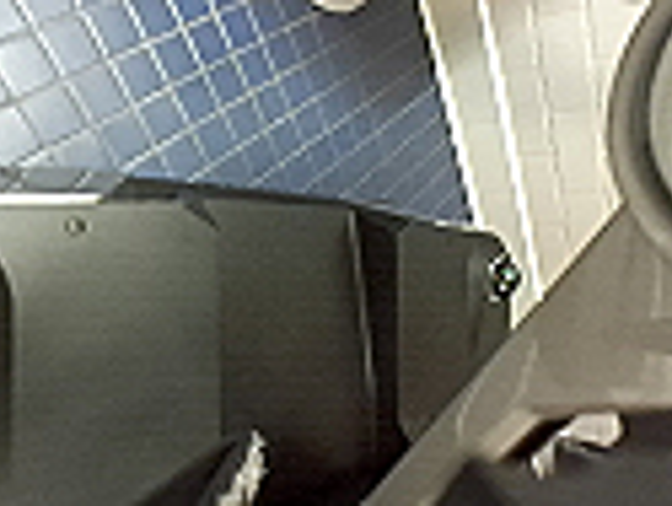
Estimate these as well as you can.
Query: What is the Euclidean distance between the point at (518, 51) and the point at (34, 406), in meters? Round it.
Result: 0.87m.
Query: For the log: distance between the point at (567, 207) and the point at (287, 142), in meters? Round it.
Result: 0.54m.
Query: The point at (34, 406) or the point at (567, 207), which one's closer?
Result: The point at (34, 406).
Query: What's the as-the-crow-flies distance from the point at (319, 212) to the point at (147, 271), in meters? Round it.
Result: 0.20m.
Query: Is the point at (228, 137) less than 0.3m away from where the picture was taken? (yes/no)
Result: No.
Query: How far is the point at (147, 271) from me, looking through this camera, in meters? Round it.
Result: 0.29m.
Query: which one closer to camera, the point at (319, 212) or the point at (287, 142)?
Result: The point at (319, 212).
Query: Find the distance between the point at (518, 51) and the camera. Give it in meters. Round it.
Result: 0.84m.
